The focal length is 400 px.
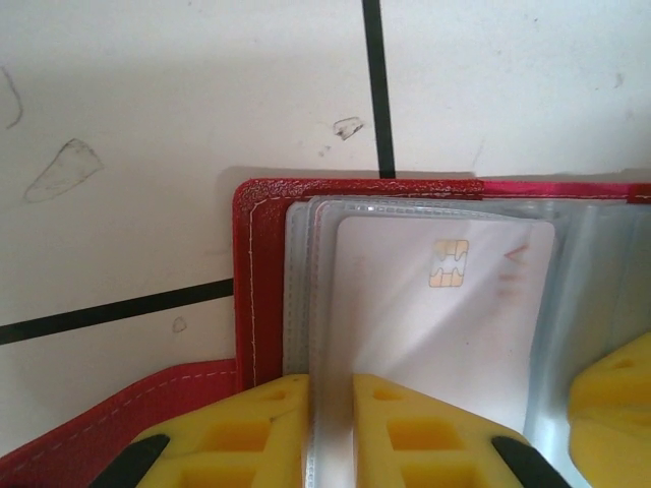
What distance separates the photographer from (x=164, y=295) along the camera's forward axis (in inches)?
3.39

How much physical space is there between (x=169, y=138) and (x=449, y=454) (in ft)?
0.243

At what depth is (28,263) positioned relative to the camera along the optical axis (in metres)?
0.078

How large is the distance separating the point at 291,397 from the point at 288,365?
13 mm

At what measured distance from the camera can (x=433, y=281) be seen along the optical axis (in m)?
0.092

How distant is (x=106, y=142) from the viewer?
0.077m

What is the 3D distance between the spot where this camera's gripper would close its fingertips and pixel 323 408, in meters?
0.004

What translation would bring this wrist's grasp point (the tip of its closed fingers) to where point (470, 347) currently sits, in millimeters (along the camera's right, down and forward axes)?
(34, -10, 4)

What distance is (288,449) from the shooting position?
60 millimetres

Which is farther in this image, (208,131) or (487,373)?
(487,373)

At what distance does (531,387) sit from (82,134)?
0.120 meters

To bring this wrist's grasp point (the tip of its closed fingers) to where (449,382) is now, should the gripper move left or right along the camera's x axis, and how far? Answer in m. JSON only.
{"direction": "right", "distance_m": 0.030}

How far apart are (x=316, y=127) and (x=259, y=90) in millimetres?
14

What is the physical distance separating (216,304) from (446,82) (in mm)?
71

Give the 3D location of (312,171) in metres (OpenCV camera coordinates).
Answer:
(-0.002, -0.016, 0.087)

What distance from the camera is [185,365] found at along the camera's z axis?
0.090m

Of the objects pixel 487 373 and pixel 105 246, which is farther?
pixel 487 373

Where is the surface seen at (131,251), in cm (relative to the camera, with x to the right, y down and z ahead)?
(-3.9, 0.1, 8.2)

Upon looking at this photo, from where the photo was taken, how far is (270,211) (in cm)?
8.5

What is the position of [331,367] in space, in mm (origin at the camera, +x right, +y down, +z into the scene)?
(2, 27, 91)

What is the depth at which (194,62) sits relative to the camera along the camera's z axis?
77mm

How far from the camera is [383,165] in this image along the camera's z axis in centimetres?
9.1

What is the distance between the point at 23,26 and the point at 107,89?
0.016 m
